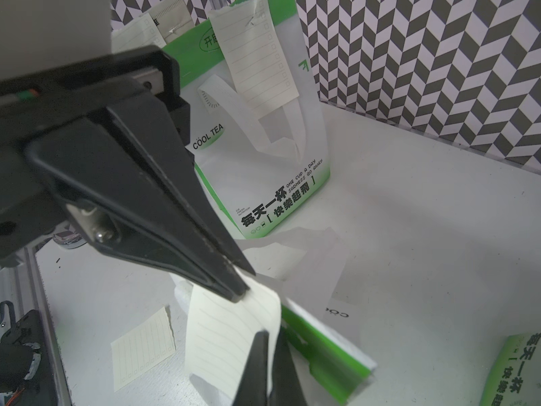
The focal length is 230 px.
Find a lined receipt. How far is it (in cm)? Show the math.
Location: (243, 26)
Edge pixels: (228, 66), (281, 48)
Apparent size = sqrt((281 - 228)^2 + (66 - 48)^2) = 56 px
Physical size: about 6.2 cm
Distance from the camera = focal length * physical size / apparent size = 230 * 6.2 / 56 = 25.5 cm
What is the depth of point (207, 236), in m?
0.09
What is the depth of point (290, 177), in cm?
34.5
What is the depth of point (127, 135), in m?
0.08
